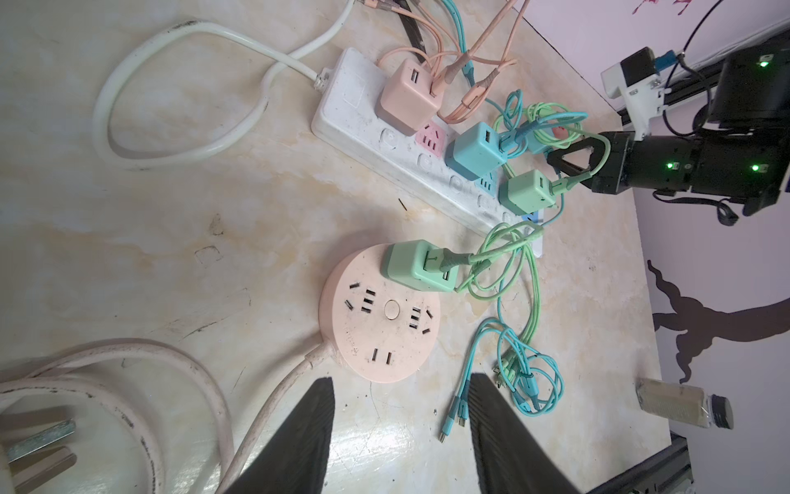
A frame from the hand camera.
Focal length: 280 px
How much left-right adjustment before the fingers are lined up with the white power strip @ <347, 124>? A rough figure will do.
left by 4 cm
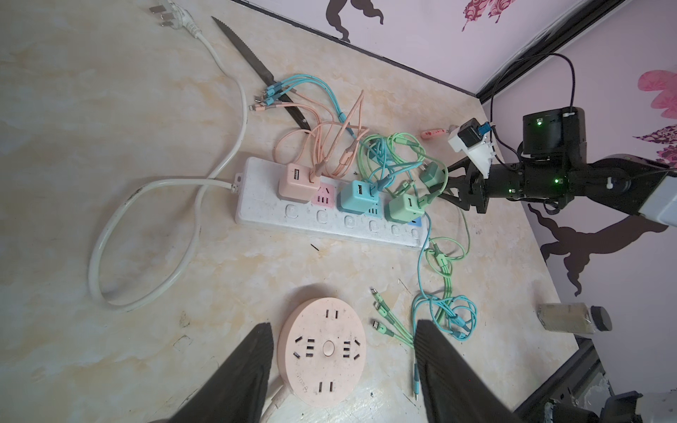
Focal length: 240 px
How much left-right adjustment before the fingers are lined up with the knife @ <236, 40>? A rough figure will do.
left by 16 cm
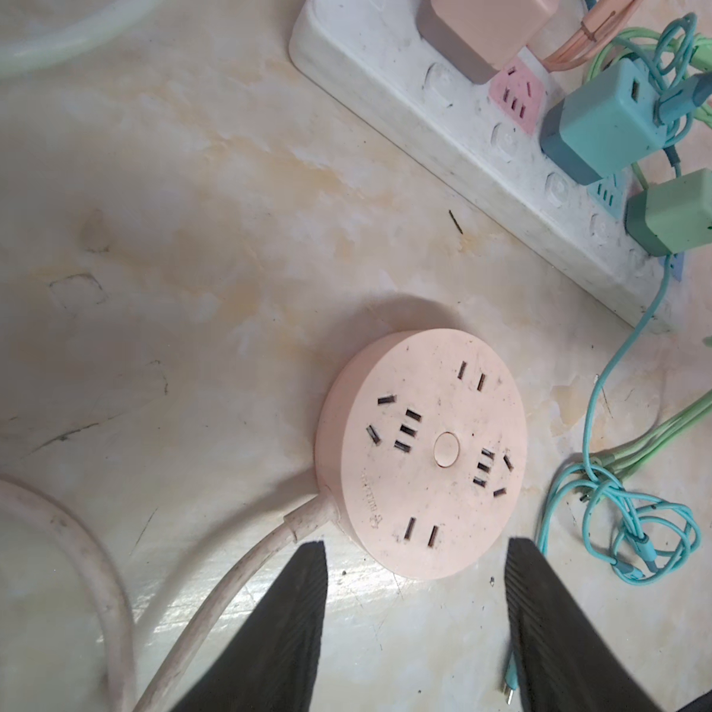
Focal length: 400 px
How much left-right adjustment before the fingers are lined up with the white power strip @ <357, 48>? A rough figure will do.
left by 2 cm
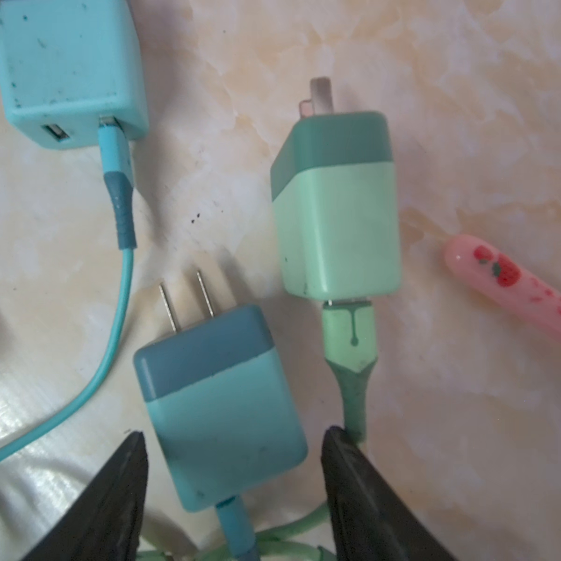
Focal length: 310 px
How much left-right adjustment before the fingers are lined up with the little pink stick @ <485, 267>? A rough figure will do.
right by 9 cm
